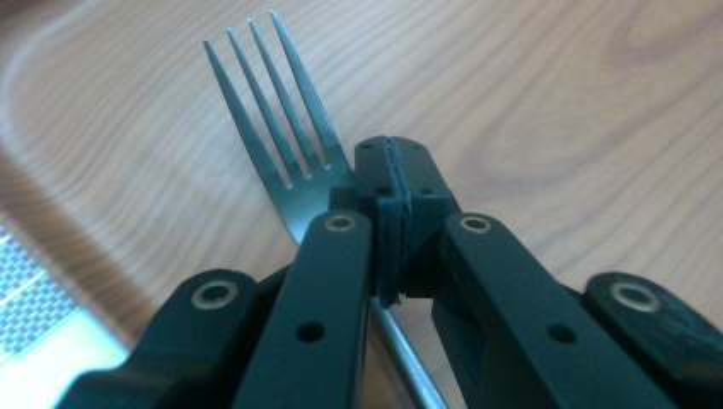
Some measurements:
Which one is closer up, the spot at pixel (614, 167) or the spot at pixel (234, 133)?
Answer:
It looks like the spot at pixel (234, 133) is nearer.
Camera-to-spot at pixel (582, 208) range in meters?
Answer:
Close to 0.121 metres.
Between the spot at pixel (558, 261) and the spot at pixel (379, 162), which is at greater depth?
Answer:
The spot at pixel (558, 261) is further away.
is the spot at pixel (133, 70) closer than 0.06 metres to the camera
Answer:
no
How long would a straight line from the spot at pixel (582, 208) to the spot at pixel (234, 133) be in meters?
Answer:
Estimated: 0.111 metres.
